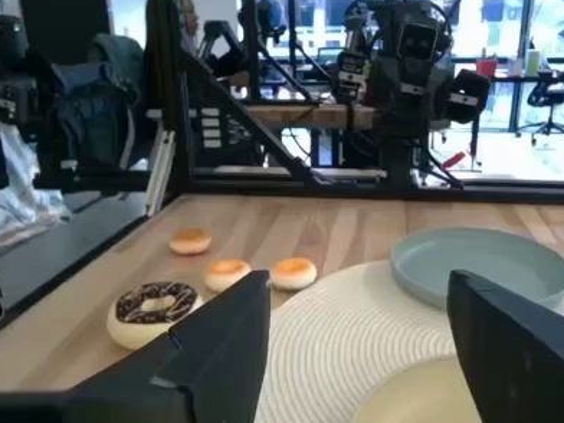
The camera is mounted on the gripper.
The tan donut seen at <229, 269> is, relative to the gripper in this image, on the left.
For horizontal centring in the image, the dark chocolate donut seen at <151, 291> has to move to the right.
